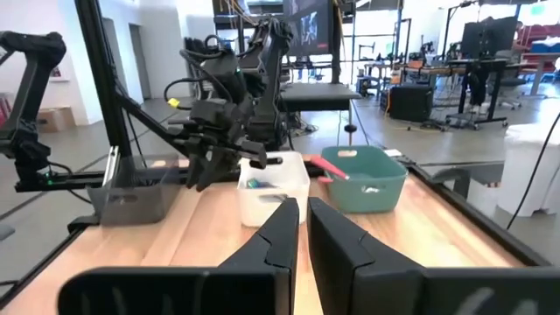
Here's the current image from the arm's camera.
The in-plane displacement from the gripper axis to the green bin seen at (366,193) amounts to 15.3 cm to the right and 19.1 cm down.
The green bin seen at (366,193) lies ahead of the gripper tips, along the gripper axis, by 37.7 cm.
